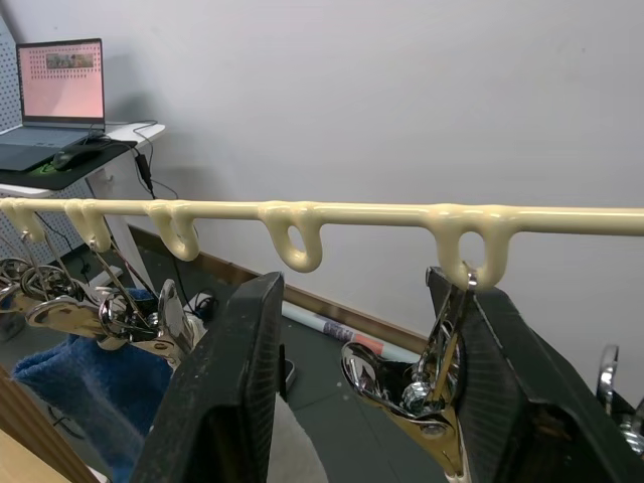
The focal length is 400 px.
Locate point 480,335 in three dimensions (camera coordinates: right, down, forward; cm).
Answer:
(3.0, 1.8, 7.4)

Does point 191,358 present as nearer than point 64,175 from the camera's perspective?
Yes

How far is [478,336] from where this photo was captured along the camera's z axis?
7.5 centimetres

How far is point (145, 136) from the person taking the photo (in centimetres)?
100.6

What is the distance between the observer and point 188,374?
65 mm

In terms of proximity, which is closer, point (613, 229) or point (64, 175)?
point (613, 229)

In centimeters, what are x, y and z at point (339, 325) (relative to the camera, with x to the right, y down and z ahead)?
(4.8, 25.0, 114.2)

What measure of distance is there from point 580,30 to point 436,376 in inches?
27.77

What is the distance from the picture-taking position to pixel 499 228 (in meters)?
0.073

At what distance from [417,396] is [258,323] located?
0.045 meters

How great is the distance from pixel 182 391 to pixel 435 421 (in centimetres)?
5.9

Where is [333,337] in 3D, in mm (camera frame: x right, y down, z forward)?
(31, 288, 1152)

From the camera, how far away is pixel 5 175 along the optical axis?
0.902 m

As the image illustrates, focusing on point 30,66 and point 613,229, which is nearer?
point 613,229

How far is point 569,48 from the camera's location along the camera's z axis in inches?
23.67

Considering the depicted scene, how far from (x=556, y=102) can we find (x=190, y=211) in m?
0.723

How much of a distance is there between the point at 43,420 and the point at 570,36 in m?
0.914

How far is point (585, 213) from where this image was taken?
66mm

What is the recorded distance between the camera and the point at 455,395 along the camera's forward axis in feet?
0.268

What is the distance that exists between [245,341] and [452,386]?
4.7cm

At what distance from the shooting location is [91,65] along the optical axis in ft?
3.374
